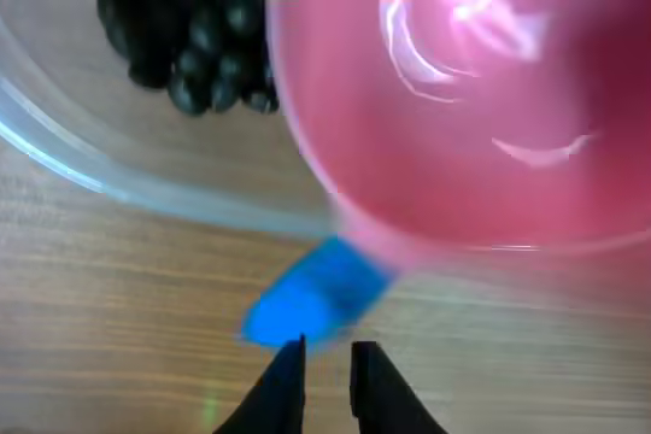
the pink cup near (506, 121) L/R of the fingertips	right
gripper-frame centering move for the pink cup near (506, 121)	right 6.6 cm, up 4.2 cm
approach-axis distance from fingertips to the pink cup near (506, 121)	8.1 cm
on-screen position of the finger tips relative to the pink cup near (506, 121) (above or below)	below
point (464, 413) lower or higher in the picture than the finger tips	lower
